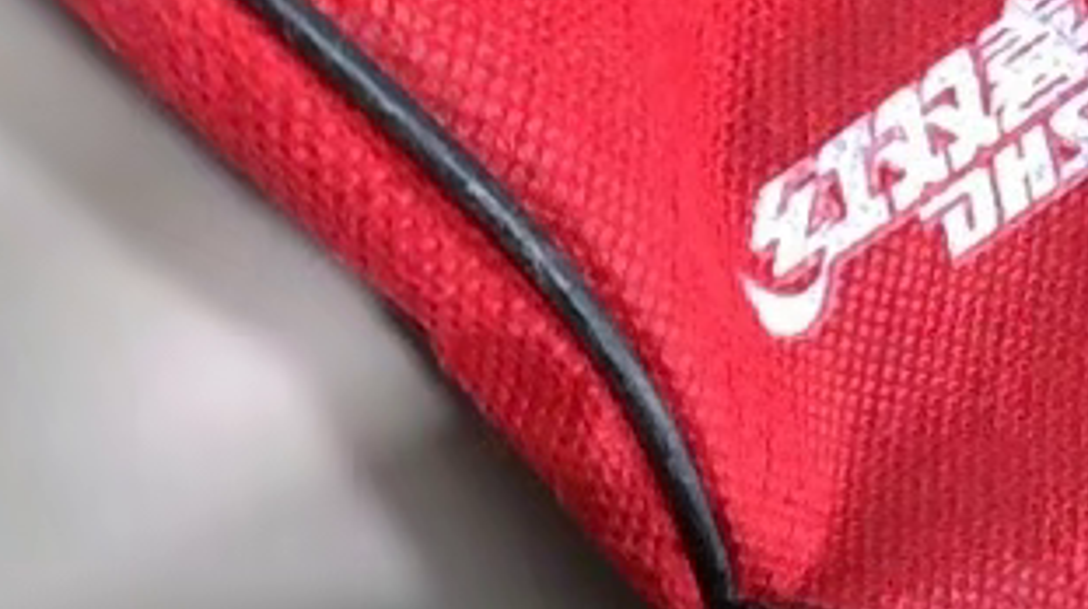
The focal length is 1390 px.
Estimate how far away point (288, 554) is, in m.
0.098
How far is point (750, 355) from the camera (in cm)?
10.2
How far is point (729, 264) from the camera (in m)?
0.102
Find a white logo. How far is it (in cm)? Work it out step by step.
Location: (977, 145)
Endpoints: (887, 103), (980, 243)
Apparent size = sqrt((980 - 887)^2 + (243 - 103)^2) = 168 px
Real size: about 1.4 cm
Depth = focal length * real size / apparent size = 1390 * 1.4 / 168 = 11.6 cm
